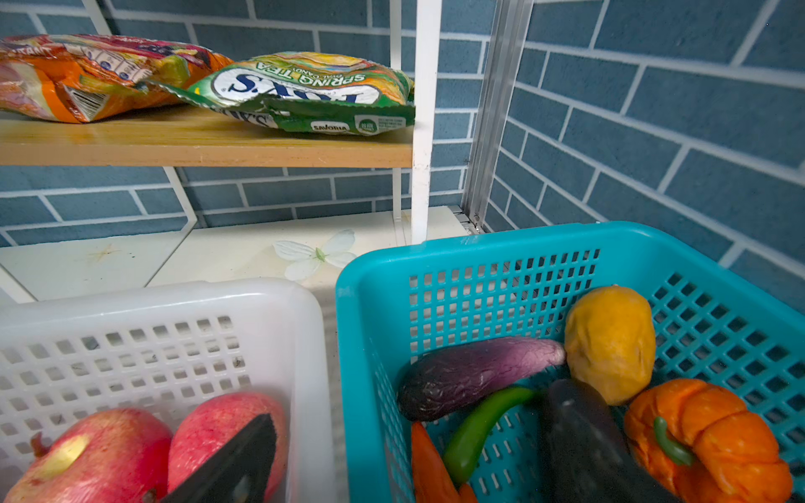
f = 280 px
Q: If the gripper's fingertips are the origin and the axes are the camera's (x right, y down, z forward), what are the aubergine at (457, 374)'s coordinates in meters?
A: (0.035, 0.023, 0.104)
